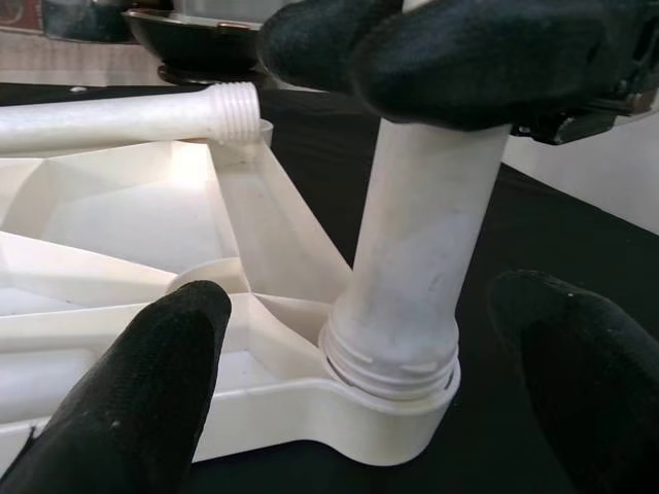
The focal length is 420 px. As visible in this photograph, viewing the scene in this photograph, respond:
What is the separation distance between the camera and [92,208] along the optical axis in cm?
30.6

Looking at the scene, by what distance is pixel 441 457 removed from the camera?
0.564 ft

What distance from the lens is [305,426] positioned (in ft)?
0.548

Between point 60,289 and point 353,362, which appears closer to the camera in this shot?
point 353,362

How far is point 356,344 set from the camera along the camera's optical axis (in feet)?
0.504

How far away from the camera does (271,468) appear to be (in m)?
0.161

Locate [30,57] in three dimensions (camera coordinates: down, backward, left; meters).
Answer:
(-0.396, -0.914, 0.644)

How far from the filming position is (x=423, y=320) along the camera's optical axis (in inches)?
5.70

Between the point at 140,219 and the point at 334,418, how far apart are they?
21.1cm

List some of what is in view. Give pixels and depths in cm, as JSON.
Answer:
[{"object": "socket", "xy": [396, 432], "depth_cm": 15.9}]

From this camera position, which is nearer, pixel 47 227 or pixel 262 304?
pixel 262 304

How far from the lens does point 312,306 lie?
194 mm

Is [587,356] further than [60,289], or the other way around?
[60,289]

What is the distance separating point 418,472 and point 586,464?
0.368ft

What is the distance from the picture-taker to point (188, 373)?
0.073m

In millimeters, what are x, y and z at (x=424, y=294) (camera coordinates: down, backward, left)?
(17, -139, -30)

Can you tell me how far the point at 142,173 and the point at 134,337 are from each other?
12.06 inches

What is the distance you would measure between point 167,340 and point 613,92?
11.0cm
